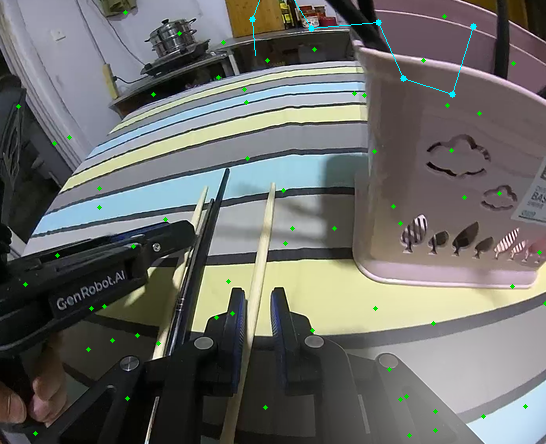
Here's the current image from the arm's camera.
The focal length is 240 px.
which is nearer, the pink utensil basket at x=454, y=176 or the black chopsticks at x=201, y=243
pink utensil basket
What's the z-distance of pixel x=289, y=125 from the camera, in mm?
242
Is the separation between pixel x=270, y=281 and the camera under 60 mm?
no
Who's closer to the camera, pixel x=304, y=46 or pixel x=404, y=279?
pixel x=404, y=279
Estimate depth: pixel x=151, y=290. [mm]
144
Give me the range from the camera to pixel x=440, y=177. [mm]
66
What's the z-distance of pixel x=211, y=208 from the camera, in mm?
181
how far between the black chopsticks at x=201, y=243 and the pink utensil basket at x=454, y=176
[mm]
149
